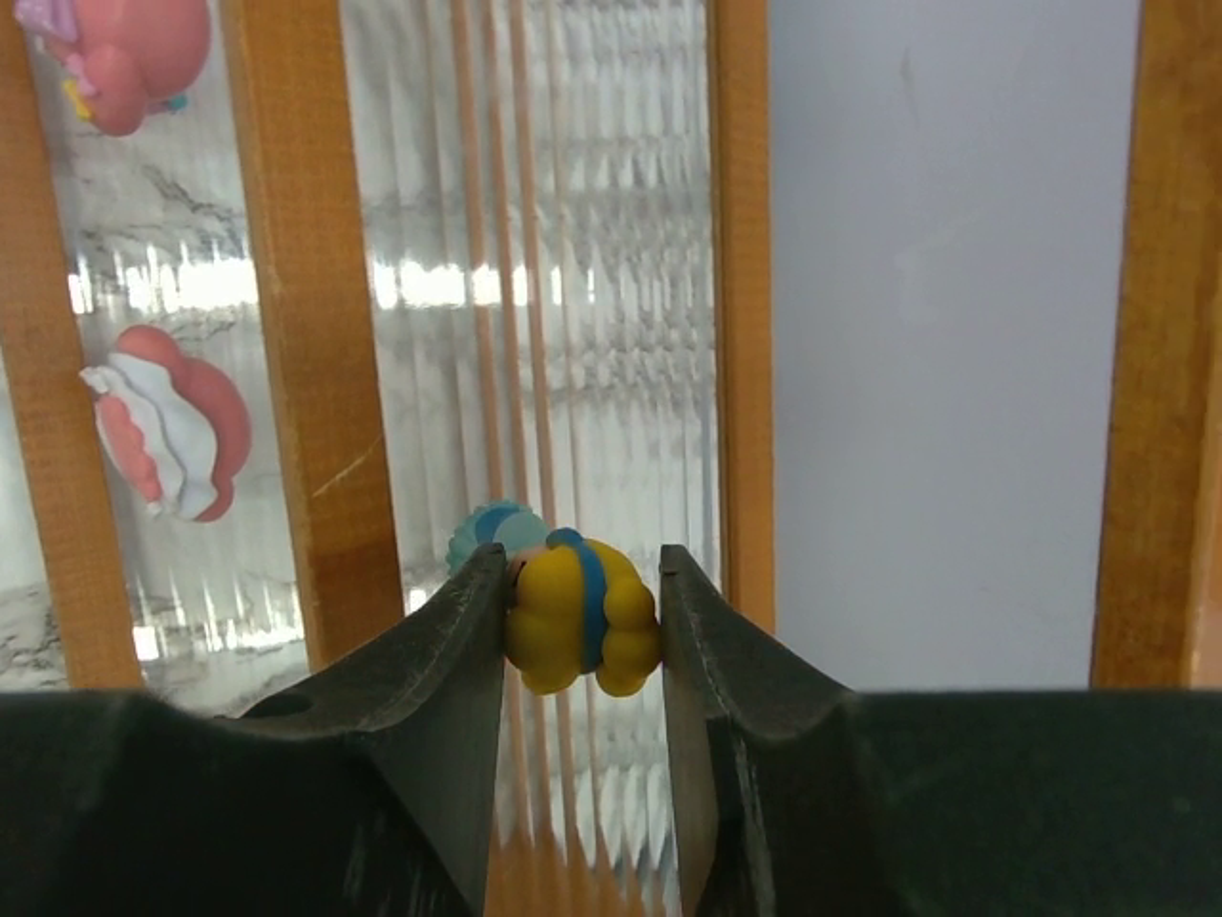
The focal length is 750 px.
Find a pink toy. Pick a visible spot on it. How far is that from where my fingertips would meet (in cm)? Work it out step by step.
Where the fingertips would meet: at (585, 562), depth ≈ 14.9 cm
Pink toy: at (172, 415), depth ≈ 20.1 cm
Forward = object depth - fingertip depth = 20.1 - 14.9 = 5.2 cm
Right of the fingertips ≈ -11.4 cm
Down from the fingertips ≈ -3.2 cm
Straight-line distance = sqrt(forward^2 + right^2 + down^2) = sqrt(5.2^2 + (-11.4)^2 + (-3.2)^2) = 12.9 cm
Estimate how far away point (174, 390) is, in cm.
20.1
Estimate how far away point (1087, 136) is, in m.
0.34
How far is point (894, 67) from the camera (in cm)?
41.2
